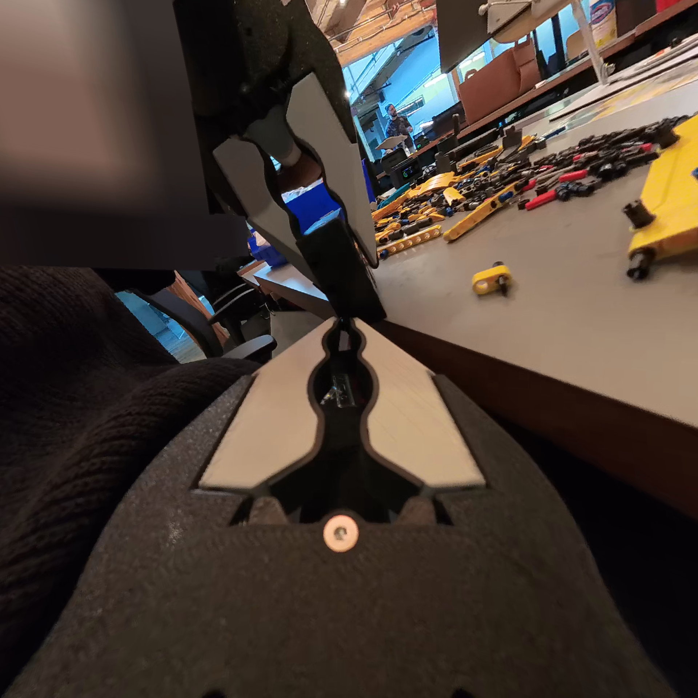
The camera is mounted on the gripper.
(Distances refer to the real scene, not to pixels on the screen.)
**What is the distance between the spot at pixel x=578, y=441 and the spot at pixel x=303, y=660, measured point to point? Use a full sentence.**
The spot at pixel x=303, y=660 lies at a distance from the spot at pixel x=578, y=441 of about 84 mm.

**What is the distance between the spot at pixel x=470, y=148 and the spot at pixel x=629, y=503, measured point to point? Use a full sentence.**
The spot at pixel x=629, y=503 lies at a distance from the spot at pixel x=470, y=148 of about 765 mm.

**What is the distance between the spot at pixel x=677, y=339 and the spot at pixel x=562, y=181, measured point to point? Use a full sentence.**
The spot at pixel x=562, y=181 lies at a distance from the spot at pixel x=677, y=339 of about 181 mm.

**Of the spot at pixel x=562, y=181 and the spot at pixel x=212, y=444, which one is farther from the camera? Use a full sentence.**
Depth comparison of the spot at pixel x=212, y=444 and the spot at pixel x=562, y=181: the farther is the spot at pixel x=562, y=181.

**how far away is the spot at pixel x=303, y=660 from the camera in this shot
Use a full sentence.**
The z-distance from the camera to the spot at pixel x=303, y=660 is 39 mm.

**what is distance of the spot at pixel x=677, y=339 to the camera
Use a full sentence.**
From the lens, the spot at pixel x=677, y=339 is about 69 mm away.

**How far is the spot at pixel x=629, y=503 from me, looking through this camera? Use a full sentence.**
The distance between the camera and the spot at pixel x=629, y=503 comes out to 80 mm.

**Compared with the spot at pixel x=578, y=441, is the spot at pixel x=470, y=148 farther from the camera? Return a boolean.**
true

